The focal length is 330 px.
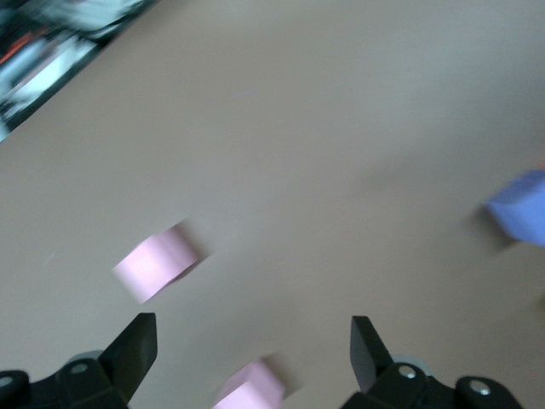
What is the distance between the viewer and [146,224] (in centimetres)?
49.2

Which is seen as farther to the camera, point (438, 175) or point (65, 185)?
point (65, 185)

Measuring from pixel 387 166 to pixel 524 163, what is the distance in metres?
0.162

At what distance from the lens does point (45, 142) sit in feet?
1.652

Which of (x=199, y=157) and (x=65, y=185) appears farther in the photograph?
(x=65, y=185)

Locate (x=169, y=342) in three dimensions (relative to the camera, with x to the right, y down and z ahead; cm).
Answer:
(-16.5, 20.8, 51.1)

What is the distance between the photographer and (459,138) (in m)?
0.407

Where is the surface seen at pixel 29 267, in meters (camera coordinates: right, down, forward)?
(-0.404, 0.098, 0.538)

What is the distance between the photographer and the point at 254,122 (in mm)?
447

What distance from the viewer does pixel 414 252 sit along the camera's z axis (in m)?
0.434

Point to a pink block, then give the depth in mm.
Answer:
(251,388), 434 mm

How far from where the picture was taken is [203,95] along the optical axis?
45.4cm

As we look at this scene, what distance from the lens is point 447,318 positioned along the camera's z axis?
1.433 ft

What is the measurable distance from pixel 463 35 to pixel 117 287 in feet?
1.940

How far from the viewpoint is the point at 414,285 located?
43.9 cm

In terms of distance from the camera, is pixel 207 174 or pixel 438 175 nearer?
pixel 438 175

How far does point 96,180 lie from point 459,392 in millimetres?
525

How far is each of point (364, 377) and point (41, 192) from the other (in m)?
0.568
